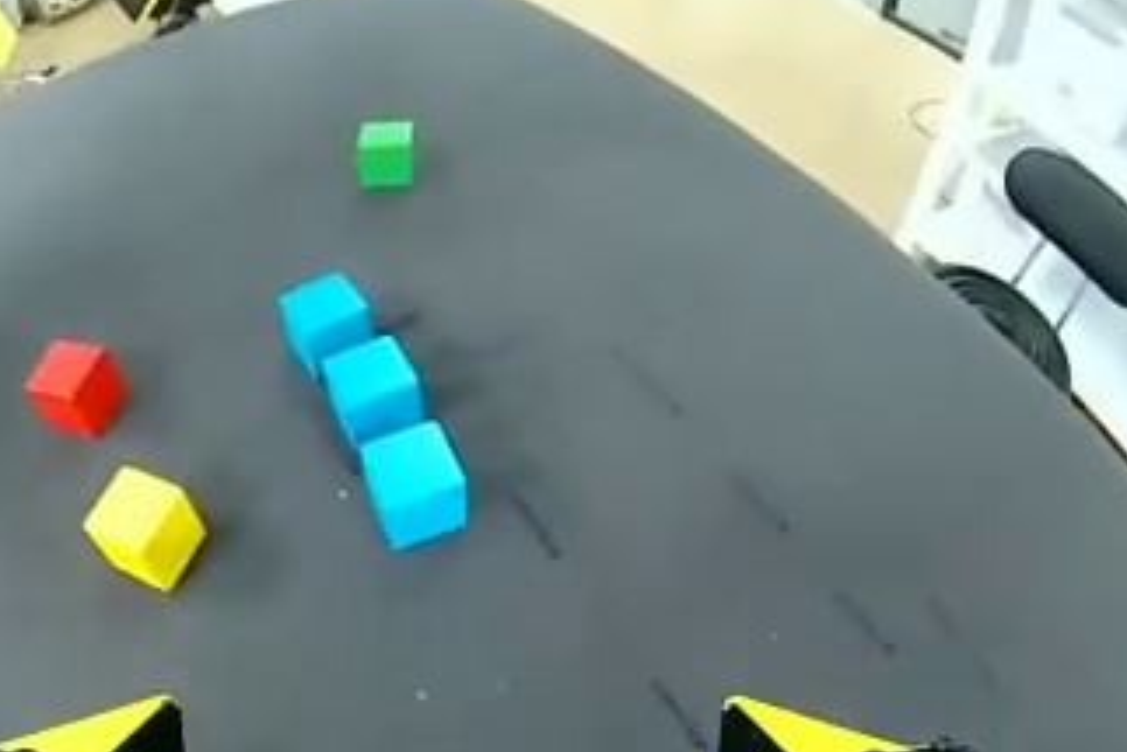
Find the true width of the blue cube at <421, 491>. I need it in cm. Approx. 3.4 centimeters
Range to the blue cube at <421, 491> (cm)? Approx. 25.2 centimeters
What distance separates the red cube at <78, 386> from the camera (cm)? Approx. 28.5 centimeters
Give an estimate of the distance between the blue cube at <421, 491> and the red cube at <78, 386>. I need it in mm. Approx. 162 millimeters
